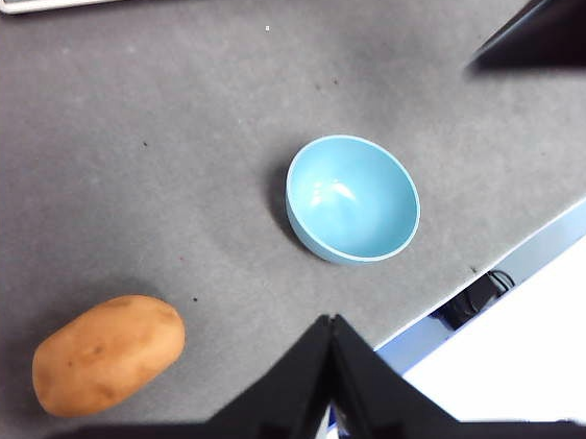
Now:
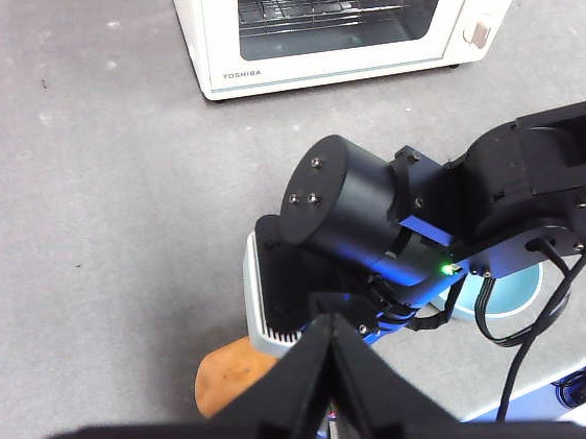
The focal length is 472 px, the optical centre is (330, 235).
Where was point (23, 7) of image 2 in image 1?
out of view
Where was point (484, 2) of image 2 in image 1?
out of view
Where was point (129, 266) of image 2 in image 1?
out of view
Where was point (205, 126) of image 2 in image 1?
[4, 50]
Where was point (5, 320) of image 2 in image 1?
out of view
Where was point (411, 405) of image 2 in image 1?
on the gripper
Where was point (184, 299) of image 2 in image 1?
[1, 282]
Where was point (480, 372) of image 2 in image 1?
[364, 315]
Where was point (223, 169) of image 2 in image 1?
[36, 106]
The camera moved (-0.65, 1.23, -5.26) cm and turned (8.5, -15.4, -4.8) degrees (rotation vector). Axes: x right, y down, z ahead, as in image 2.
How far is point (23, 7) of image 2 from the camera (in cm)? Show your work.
Match in image 1: out of view, so can't triangulate
Estimated depth ≈ 58.5 cm
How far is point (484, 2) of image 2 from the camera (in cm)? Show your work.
Match in image 1: out of view, so can't triangulate
Estimated depth ≈ 52.9 cm
